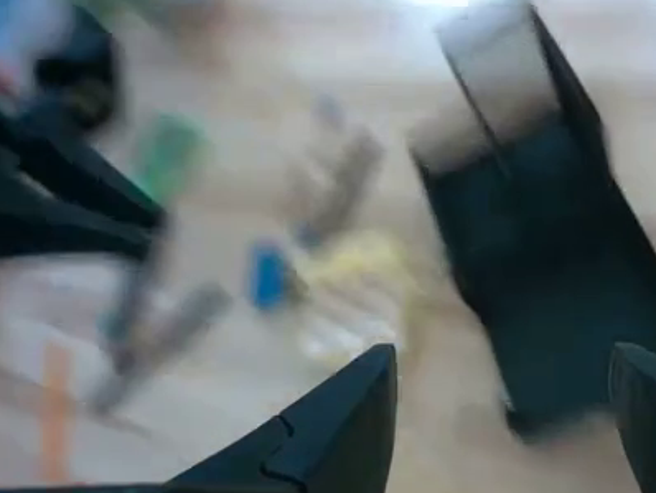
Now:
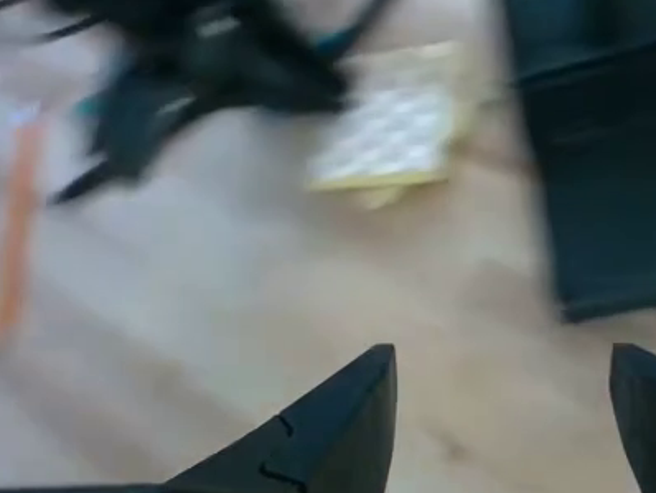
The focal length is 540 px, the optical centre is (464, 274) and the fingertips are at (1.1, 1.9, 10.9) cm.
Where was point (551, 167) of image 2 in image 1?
[492, 316]
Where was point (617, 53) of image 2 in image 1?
[530, 219]
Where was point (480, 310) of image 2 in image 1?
[460, 443]
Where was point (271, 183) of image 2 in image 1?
[270, 367]
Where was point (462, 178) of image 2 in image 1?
[428, 339]
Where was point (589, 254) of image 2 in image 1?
[534, 382]
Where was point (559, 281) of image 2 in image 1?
[514, 408]
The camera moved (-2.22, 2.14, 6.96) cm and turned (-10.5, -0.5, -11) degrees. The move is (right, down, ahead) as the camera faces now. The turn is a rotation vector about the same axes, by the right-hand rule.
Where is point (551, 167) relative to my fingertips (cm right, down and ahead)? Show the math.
Same point in image 1: (492, 316)
Lens distortion: small
Without the rotation = (492, 316) rotated by (10.5, 0.5, 11) degrees = (498, 222)
Shift in y = 222 - 167 = 55 px
Pixels from centre = 222 - 274 = -52 px
Depth = (focal length * move down - pixels from centre * move ahead) / shift = (540 * 2.14 - (-52) * 6.96) / 55 = (1155.6 - (-361.92)) / 55 = 1517.52 / 55 = 27.6 cm
Right of the camera = (x - centre x) * depth / focal length = (551 - 464) * 27.6 / 540 = 4.4 cm
Down from the camera = (y - centre y) * depth / focal length = (167 - 274) * 27.6 / 540 = -5.5 cm
Offset = (right, down, depth) - fingertips = (4.4, -5.5, 27.6) - (1.1, 1.9, 10.9) = (3.3, -7.4, 16.7) cm
Between the fingers? no
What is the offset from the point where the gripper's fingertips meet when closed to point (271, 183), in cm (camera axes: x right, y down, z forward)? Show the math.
Same point in image 1: (270, 367)
Lens distortion: small
Without the rotation = (270, 367) rotated by (10.5, 0.5, 11) degrees = (272, 230)
Shift in y = 230 - 183 = 47 px
Pixels from centre = 230 - 274 = -44 px
Depth = (focal length * move down - pixels from centre * move ahead) / shift = (540 * 2.14 - (-44) * 6.96) / 47 = (1155.6 - (-306.24)) / 47 = 1461.84 / 47 = 31.1 cm
Right of the camera = (x - centre x) * depth / focal length = (271 - 464) * 31.1 / 540 = -11.1 cm
Down from the camera = (y - centre y) * depth / focal length = (183 - 274) * 31.1 / 540 = -5.2 cm
Offset = (right, down, depth) - fingertips = (-11.1, -5.2, 31.1) - (1.1, 1.9, 10.9) = (-12.2, -7.1, 20.2) cm
Between the fingers? no
